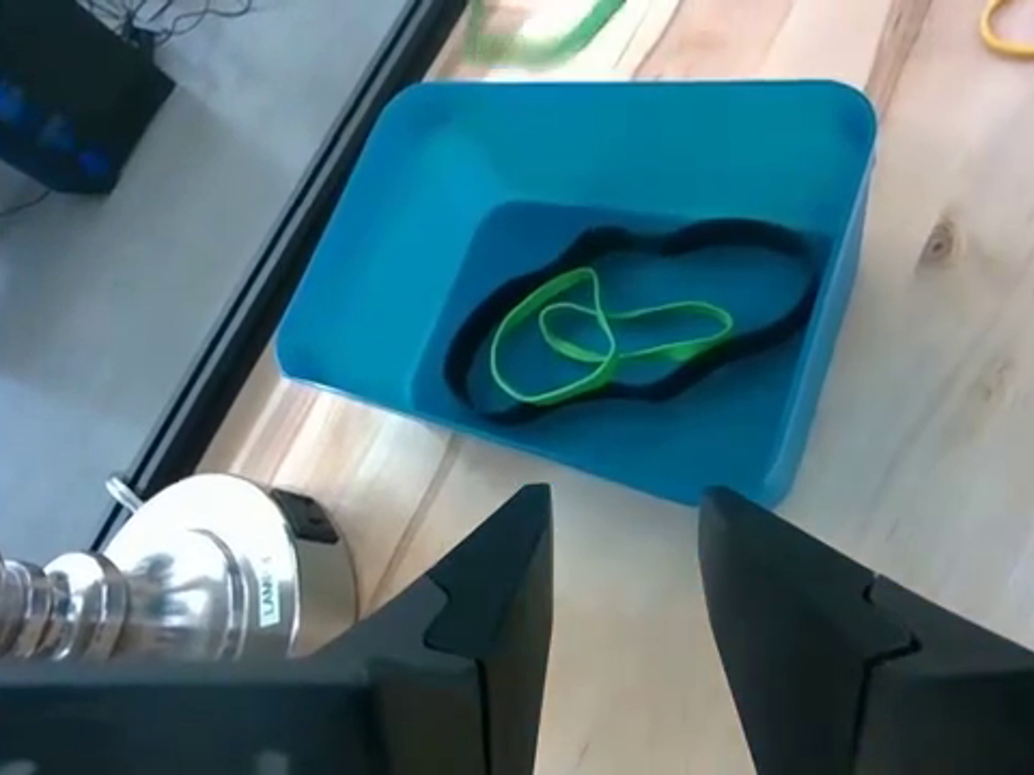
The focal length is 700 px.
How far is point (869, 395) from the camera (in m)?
0.225
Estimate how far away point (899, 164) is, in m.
0.248
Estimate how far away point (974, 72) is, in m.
0.248
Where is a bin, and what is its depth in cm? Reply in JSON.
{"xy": [580, 97], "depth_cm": 23.9}
